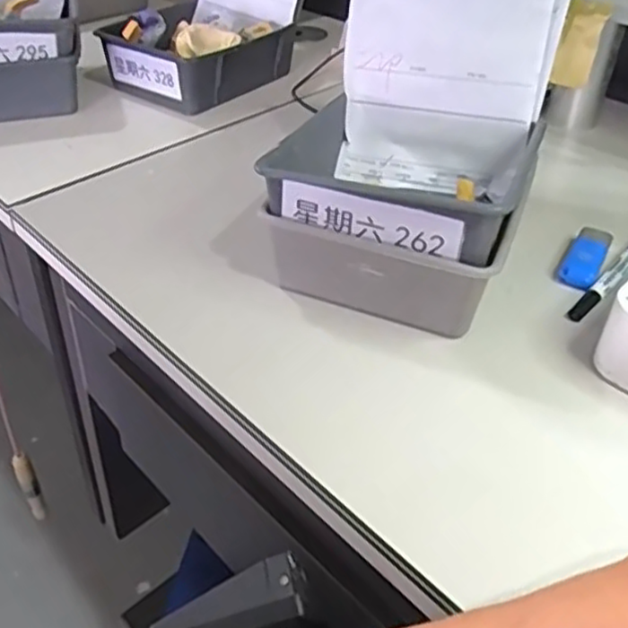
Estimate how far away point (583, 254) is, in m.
0.49
